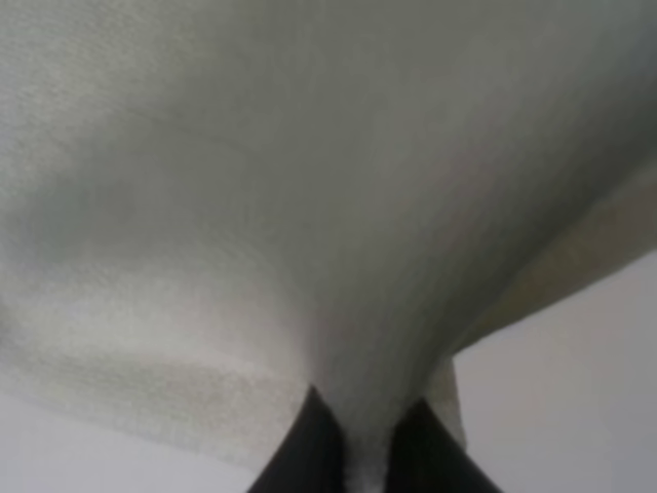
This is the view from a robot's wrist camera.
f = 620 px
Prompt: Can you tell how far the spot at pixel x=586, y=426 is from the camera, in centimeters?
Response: Around 16.3 centimeters.

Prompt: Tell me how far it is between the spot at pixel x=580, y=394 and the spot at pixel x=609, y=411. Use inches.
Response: Around 0.4 inches.

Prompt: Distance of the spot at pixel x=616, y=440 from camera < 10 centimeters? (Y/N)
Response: N.

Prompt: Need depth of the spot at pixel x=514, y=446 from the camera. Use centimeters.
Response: Around 16.5 centimeters.

